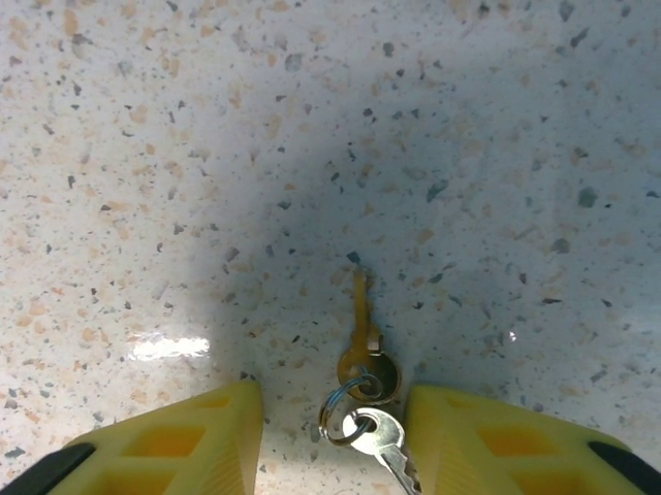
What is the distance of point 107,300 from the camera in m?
0.09

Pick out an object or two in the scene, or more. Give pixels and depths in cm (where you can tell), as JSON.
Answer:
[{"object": "small ring", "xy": [346, 404]}, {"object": "silver key", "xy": [383, 446], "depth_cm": 9.3}]

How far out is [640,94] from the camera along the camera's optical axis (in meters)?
0.07

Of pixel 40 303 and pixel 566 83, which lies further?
pixel 40 303

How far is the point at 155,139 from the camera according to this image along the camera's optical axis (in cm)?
8.2

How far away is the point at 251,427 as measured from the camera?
0.274 ft

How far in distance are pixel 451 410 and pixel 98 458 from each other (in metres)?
0.06

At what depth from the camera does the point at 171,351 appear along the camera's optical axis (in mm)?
93

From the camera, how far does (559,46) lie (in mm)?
72

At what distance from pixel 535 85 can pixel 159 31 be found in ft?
0.23

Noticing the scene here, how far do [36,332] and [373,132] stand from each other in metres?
0.09

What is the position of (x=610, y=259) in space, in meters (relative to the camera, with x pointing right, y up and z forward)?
(0.055, -0.002, 0.079)

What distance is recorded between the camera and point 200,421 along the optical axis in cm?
7.2

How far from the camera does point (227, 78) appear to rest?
7.8 centimetres

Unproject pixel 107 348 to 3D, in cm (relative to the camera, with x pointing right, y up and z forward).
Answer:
(-5.2, -2.3, 9.4)
